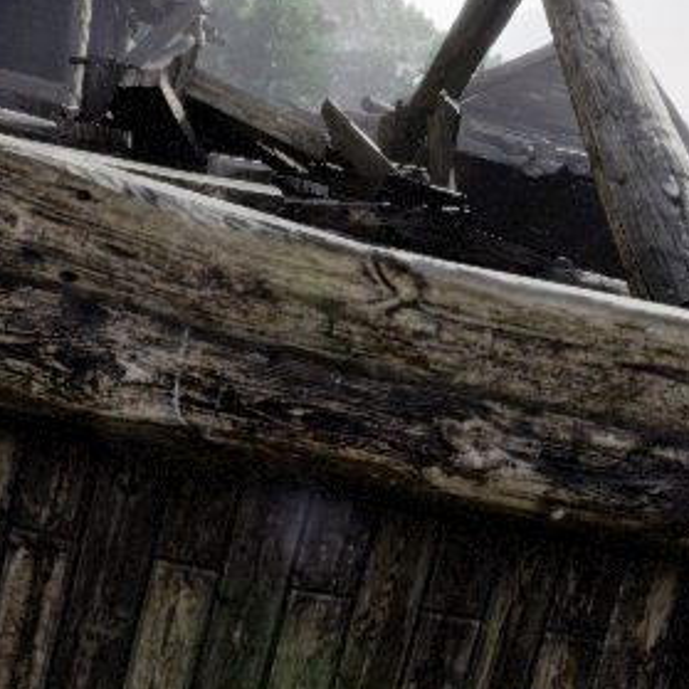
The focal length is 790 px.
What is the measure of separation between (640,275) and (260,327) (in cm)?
185

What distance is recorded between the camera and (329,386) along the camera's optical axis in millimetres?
2510

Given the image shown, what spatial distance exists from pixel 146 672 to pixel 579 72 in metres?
4.04

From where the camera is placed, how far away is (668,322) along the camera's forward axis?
8.85 ft

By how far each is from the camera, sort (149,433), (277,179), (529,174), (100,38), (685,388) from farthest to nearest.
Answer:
1. (100,38)
2. (529,174)
3. (277,179)
4. (685,388)
5. (149,433)

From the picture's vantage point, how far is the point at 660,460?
2.72 metres

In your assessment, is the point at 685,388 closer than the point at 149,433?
No

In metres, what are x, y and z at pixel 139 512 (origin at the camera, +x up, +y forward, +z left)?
(-0.56, 2.56, 0.68)

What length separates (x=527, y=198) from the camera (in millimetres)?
10390

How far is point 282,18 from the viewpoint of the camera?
36.7 meters

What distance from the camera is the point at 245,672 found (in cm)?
269

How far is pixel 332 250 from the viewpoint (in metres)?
2.48

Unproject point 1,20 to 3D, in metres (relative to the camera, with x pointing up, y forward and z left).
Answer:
(7.59, 18.67, 8.12)

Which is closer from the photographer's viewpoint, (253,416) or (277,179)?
(253,416)

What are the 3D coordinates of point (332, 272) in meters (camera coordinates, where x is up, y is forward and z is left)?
(0.22, 2.49, 0.04)

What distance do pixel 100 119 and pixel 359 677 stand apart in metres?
5.18

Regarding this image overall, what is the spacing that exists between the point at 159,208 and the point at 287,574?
1281mm

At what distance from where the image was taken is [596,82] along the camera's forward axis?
15.1ft

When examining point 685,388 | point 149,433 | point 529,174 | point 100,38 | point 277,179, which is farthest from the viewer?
point 100,38

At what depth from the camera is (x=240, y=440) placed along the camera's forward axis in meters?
2.46

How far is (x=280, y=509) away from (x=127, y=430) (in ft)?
1.91

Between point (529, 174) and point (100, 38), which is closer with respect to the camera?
point (529, 174)

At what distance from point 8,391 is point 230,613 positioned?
41.3 inches
